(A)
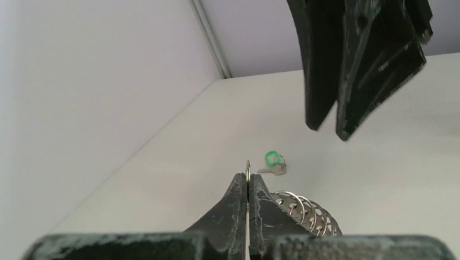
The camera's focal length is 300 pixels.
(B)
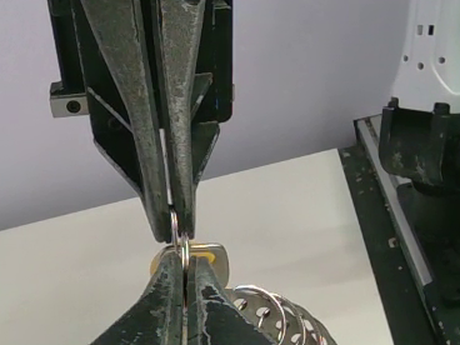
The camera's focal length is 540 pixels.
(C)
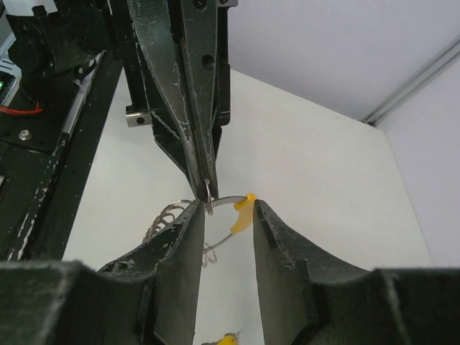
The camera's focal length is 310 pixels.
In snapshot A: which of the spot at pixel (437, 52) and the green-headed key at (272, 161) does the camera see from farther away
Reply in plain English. Of the spot at pixel (437, 52) and the green-headed key at (272, 161), the more remote from the camera is the spot at pixel (437, 52).
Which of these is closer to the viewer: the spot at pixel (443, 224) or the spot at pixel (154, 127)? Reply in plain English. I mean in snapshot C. From the camera's viewpoint, the closer of the spot at pixel (443, 224) and the spot at pixel (154, 127) is the spot at pixel (154, 127).
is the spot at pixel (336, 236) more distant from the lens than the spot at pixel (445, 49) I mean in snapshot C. no
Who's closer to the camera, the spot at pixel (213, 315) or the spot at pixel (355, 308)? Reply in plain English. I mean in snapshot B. From the camera's viewpoint, the closer of the spot at pixel (213, 315) and the spot at pixel (355, 308) is the spot at pixel (213, 315).
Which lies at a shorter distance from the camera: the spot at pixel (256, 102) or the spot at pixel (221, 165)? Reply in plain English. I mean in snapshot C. Out of the spot at pixel (256, 102) and the spot at pixel (221, 165), closest to the camera is the spot at pixel (221, 165).
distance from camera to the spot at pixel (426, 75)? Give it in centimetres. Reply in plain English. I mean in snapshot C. Measured from the camera, the spot at pixel (426, 75) is 76.8 centimeters away.
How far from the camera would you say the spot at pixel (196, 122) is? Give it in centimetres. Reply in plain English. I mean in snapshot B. Seen from the camera, the spot at pixel (196, 122) lies at a depth of 22.4 centimeters.
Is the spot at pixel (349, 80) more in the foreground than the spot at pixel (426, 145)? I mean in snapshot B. no
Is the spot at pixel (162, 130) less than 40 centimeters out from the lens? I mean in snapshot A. no
